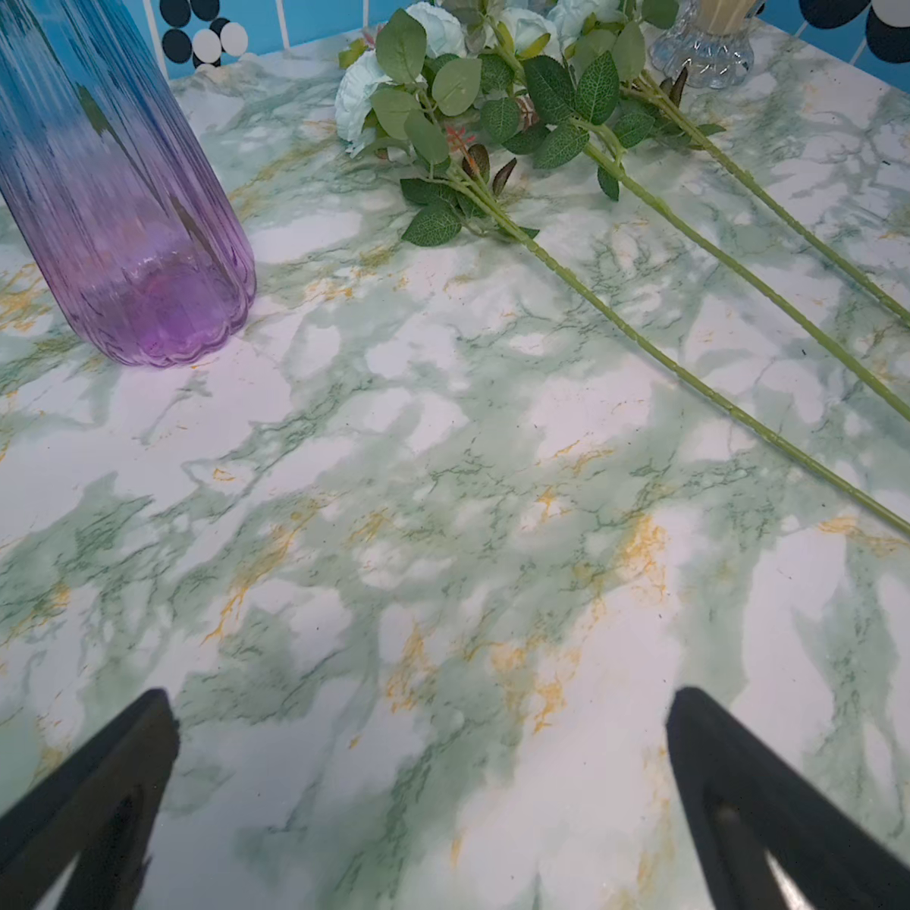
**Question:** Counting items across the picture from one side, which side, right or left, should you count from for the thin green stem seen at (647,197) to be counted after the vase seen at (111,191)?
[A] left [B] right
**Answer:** [A]

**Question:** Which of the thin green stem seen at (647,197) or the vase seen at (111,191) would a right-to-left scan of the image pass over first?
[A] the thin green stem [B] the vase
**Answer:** [A]

